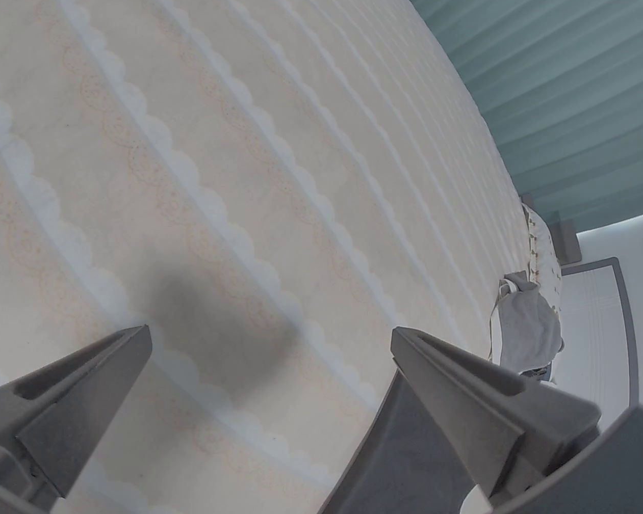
<question>Give me the range from the camera to pixel (432, 75).</question>
<answer>The camera is 55.4 centimeters from pixel (432, 75).</answer>
<question>Give me the range from the camera to pixel (392, 85).</question>
<answer>The camera is 36.0 centimeters from pixel (392, 85).</answer>
<question>Give me the range from the camera to pixel (511, 248).</question>
<answer>The camera is 74.2 centimeters from pixel (511, 248).</answer>
<question>Give me the range from the camera to pixel (434, 16).</question>
<answer>The camera is 97.6 centimeters from pixel (434, 16).</answer>
<question>Give me the range from the camera to pixel (29, 200).</question>
<answer>The camera is 7.8 centimeters from pixel (29, 200).</answer>
<question>Give me the range from the camera to pixel (320, 253).</question>
<answer>The camera is 20.6 centimeters from pixel (320, 253).</answer>
<question>How far does pixel (368, 34) lie from the point of view of this shot?</question>
<answer>Roughly 35.1 centimeters from the viewpoint.</answer>
